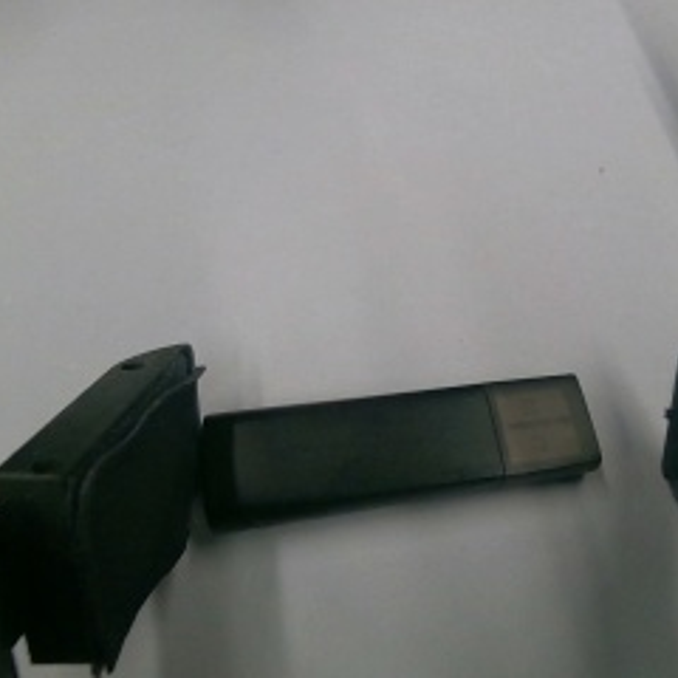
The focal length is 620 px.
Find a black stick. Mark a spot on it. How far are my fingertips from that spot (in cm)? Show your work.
Where the fingertips would meet: at (431, 374), depth ≈ 11.2 cm
Black stick: at (399, 450), depth ≈ 9.4 cm
Ahead = object depth − fingertip depth = 9.4 − 11.2 = -1.8 cm
Right of the fingertips ≈ -0.6 cm
Down from the fingertips ≈ 1.1 cm
Straight-line distance = √(ahead² + right² + down²) = √((-1.8)² + (-0.6)² + 1.1²) = 2.2 cm
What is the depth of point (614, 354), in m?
0.111
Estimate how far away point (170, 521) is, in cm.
7.6
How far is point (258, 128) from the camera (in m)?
0.133
